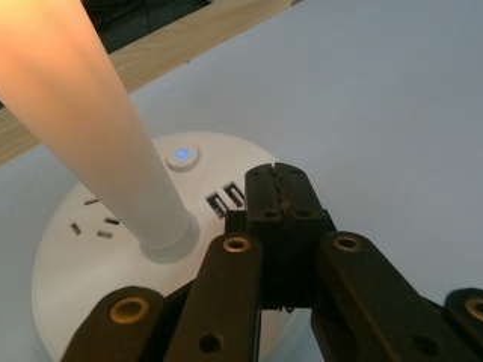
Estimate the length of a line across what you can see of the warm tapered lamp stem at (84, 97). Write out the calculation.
Physical span ≈ 2.3 cm
Opposite edges: (39, 141), (113, 70)
Span in the image = √((113 − 39)² + (141 − 70)²) = 103 px
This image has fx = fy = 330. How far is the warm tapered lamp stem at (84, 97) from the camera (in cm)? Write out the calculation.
Depth = focal length × physical span / span in the image = 330 × 2.3 / 103 = 7.4 cm
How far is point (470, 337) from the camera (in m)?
0.05
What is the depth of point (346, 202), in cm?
16.4
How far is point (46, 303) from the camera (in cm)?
12.2
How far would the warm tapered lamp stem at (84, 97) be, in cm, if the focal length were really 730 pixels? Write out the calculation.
Depth = focal length × physical span / span in the image = 730 × 2.3 / 103 = 16.3 cm
